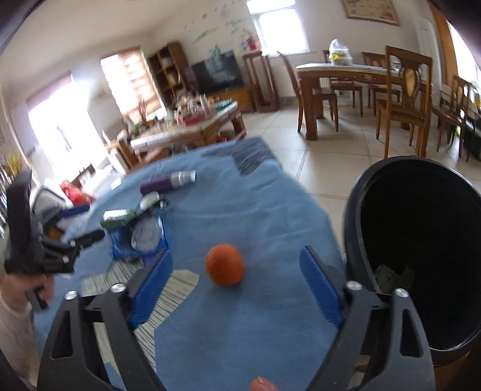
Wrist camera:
Measure the width of the orange ball from the image. Report lengths in cm. -> 3.1 cm
please estimate depth for the orange ball
Report lengths in cm. -> 13.4 cm
